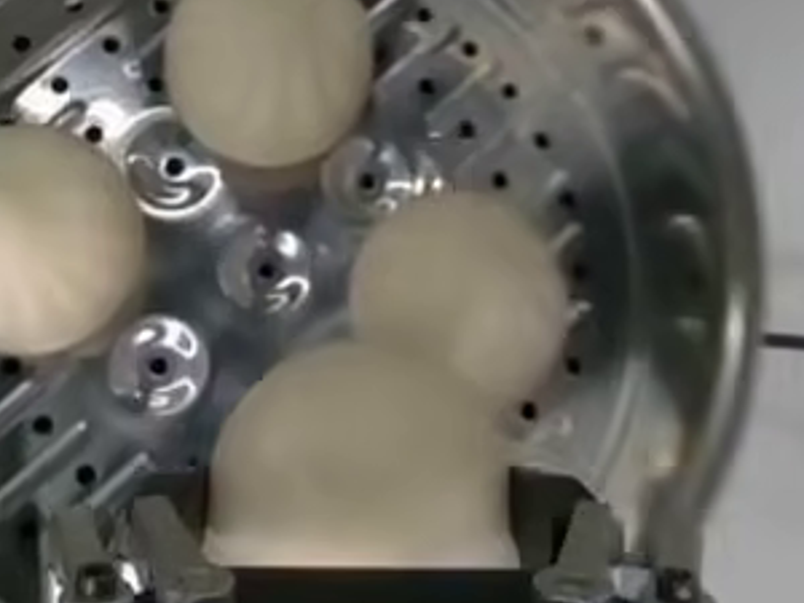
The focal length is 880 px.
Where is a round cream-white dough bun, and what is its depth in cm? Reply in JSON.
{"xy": [266, 46], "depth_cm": 29.3}
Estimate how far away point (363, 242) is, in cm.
32.1
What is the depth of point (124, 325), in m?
0.30
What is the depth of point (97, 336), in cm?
29.3
